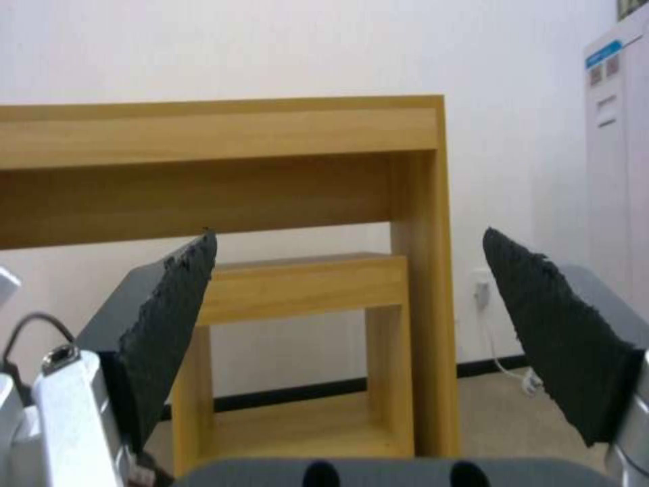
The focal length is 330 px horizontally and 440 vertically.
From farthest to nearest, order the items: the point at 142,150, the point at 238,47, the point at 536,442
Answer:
the point at 238,47 → the point at 536,442 → the point at 142,150

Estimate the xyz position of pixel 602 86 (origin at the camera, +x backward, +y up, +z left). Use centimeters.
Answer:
(-105.4, 38.2, -89.6)

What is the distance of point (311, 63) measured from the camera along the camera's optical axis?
139.8 centimetres

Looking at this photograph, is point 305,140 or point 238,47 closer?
point 305,140

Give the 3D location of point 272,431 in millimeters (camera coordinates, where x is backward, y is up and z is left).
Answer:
(-974, -421, 162)

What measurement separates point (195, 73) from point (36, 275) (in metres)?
0.804

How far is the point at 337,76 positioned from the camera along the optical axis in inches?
55.70

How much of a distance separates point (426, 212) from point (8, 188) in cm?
111.6

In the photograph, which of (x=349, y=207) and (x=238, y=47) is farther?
(x=238, y=47)

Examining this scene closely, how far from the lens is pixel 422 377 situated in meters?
0.881

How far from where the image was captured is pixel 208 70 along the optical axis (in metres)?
1.334

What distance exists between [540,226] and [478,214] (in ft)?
1.064

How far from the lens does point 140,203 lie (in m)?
0.939

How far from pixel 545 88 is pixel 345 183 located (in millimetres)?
1194

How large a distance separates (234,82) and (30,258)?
0.884m

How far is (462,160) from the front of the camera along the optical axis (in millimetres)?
1503

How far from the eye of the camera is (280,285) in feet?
2.451

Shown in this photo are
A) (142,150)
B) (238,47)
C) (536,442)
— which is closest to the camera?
(142,150)

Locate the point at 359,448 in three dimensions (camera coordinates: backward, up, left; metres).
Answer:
(-0.883, -0.415, -0.090)

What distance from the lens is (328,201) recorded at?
103.3 cm

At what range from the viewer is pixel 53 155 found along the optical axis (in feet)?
2.128

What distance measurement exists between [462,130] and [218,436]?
4.460ft
